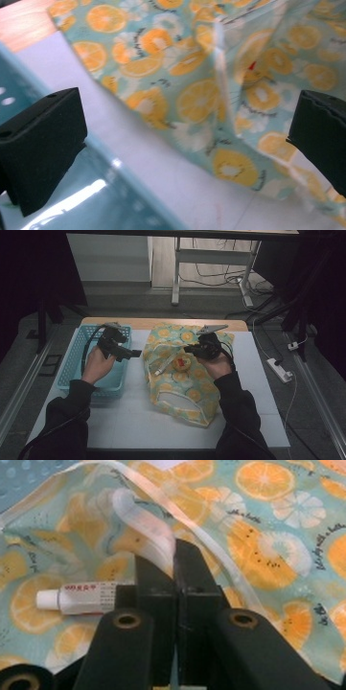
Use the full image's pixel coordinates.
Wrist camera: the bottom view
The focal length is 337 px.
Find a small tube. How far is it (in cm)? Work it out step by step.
Position in the image: (78, 594)
Edge pixels: (77, 582), (77, 615)
Span in pixels = 615 - 582 = 33 px
Physical span: about 2.3 cm
Depth = focal length * physical span / span in pixels = 337 * 2.3 / 33 = 23.5 cm
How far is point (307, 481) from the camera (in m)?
0.296
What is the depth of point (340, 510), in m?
0.269
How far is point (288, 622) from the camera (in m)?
0.222
